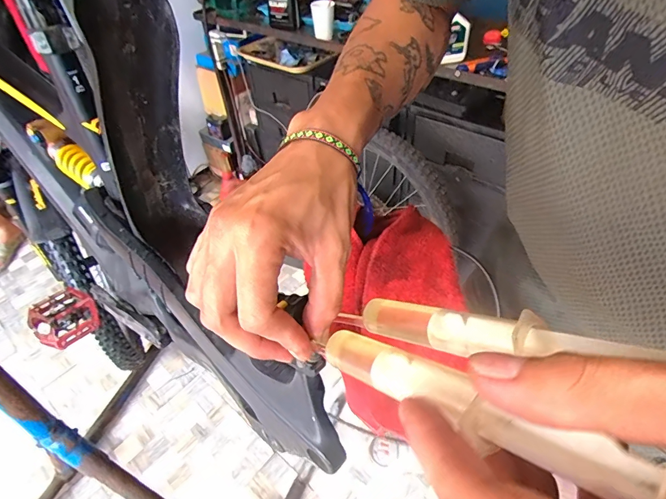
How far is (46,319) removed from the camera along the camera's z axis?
64.3 cm

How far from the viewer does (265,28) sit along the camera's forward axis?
139.7 cm

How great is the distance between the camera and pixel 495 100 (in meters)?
1.031

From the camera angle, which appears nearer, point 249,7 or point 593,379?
point 593,379

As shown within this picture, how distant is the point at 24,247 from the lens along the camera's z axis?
5.913 ft

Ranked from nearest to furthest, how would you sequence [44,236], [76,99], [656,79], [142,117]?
1. [656,79]
2. [142,117]
3. [76,99]
4. [44,236]

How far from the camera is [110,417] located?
4.166 ft

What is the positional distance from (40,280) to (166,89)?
68.29 inches

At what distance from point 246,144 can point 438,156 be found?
1109 millimetres

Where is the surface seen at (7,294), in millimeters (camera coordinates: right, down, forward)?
(-1377, 191, 1638)

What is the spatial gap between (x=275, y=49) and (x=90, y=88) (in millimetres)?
1123

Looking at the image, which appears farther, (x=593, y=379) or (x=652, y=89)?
(x=652, y=89)

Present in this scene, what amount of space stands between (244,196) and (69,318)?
60.0 cm

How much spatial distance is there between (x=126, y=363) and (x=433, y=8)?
1137 millimetres

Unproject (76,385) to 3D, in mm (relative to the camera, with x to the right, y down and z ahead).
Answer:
(-902, 479, 1369)

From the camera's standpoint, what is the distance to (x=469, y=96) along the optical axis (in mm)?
1002

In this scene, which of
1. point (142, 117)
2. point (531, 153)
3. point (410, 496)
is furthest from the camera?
point (410, 496)

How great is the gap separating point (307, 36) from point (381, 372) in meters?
1.334

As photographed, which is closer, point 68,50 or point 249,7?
point 68,50

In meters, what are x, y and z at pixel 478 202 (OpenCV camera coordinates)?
(0.418, -0.135, 1.141)

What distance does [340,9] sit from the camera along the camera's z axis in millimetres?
1278

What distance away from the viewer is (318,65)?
1375mm

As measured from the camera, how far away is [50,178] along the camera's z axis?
67.6 cm
